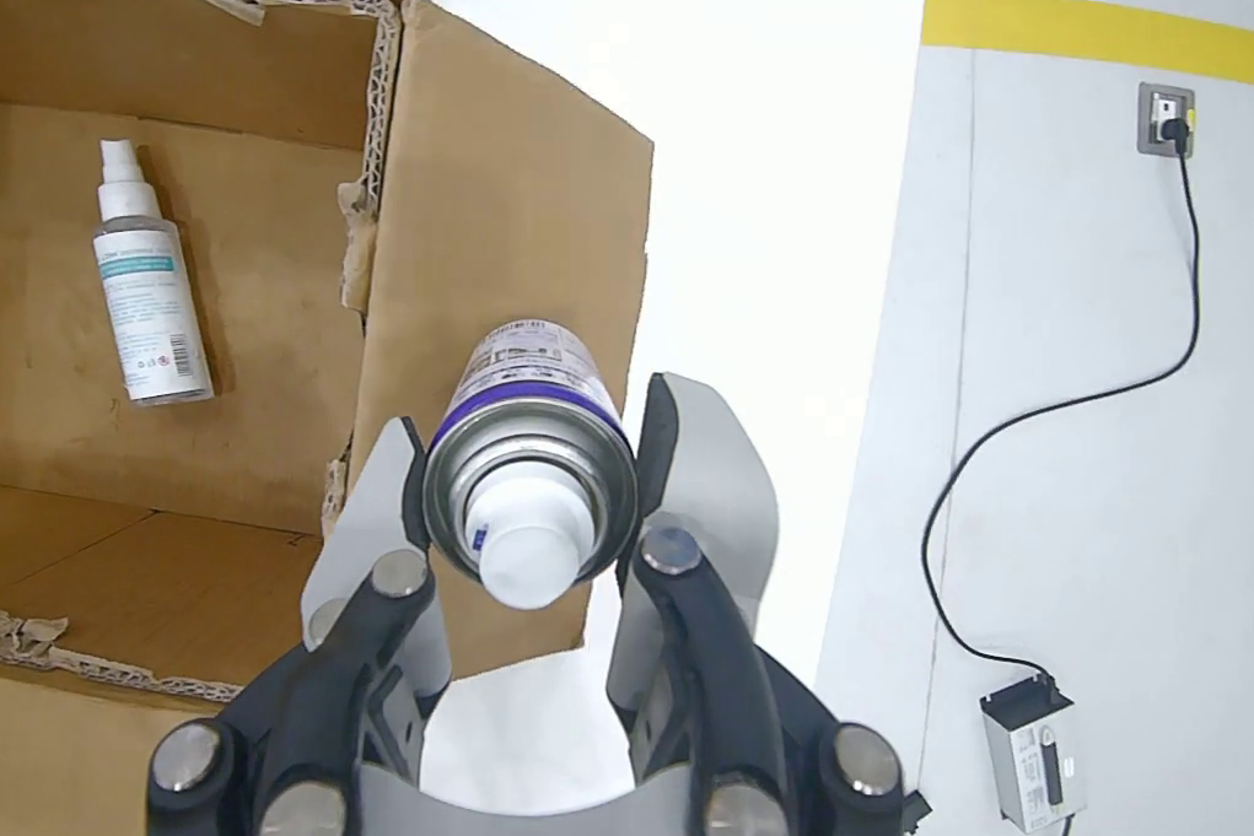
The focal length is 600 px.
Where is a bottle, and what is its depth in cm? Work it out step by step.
Location: (141, 263)
Edge pixels: (112, 140), (172, 401)
Span in the image = sqrt((172 - 112)**2 + (401 - 140)**2) = 268 px
Real span ~ 13.6 cm
Distance from the camera = focal length * real span / span in the image = 600 * 13.6 / 268 = 30.4 cm
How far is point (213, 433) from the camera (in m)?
0.341
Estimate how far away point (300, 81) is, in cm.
24.8
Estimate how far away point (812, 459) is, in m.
0.355
